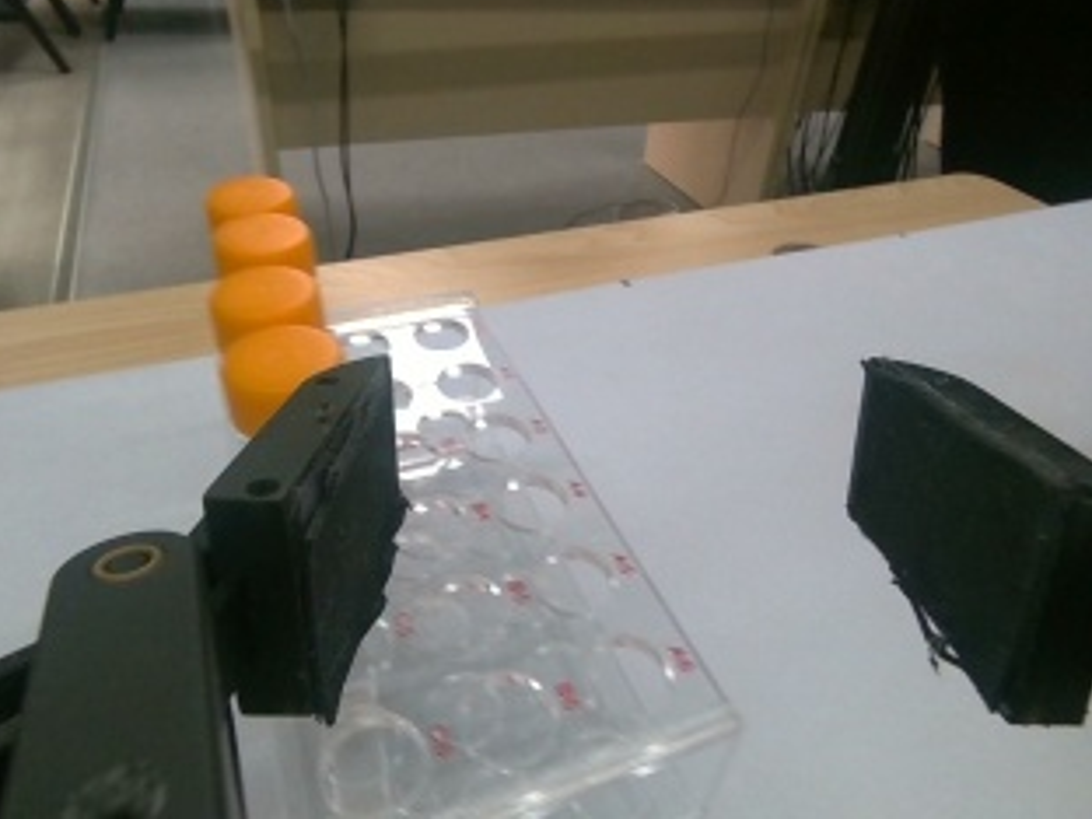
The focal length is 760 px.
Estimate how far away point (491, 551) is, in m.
0.168
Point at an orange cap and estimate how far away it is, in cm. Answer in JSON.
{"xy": [278, 355], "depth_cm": 12.7}
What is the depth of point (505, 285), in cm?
43.1
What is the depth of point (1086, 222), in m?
0.508
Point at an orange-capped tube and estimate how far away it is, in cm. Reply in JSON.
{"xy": [264, 295], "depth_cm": 14.5}
